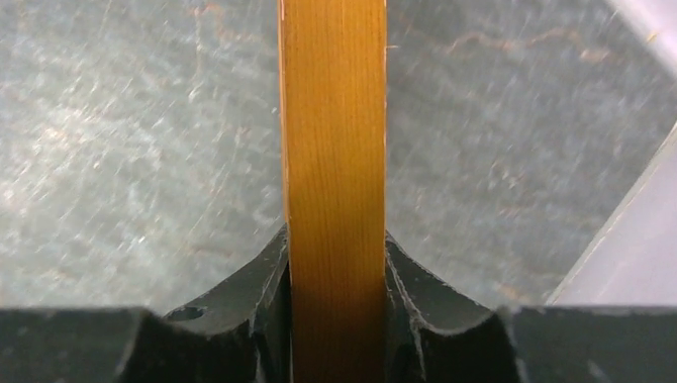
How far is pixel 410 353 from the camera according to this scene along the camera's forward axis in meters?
0.06

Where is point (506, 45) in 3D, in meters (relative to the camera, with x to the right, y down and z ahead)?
(0.180, -0.156, 0.462)

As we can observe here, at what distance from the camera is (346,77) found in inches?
3.23

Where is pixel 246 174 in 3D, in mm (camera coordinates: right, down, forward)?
(-90, -17, 424)

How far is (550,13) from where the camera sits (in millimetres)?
468

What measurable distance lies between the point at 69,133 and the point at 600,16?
0.56 metres

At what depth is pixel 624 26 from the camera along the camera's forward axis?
1.602 feet

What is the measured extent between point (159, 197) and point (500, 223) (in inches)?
14.03

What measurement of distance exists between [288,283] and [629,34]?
1.823 feet

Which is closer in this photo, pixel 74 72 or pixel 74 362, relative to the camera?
pixel 74 362

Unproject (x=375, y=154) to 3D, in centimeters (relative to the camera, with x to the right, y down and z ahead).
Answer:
(0.7, -0.7, 8.5)

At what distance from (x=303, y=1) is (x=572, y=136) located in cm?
49.2

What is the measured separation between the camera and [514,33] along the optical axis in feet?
1.52

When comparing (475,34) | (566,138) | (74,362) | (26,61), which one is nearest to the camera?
(74,362)

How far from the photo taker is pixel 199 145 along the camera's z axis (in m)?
0.41

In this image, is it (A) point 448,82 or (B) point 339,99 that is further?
(A) point 448,82

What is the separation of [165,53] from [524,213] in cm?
40.8

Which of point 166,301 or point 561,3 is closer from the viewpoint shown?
point 166,301

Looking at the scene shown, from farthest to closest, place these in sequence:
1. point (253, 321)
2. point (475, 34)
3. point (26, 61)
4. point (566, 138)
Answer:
point (566, 138) > point (475, 34) > point (26, 61) > point (253, 321)

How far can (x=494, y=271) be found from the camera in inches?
19.15

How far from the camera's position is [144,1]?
0.39 metres

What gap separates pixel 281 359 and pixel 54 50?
0.41 metres

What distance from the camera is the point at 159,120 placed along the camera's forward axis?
40.4 cm
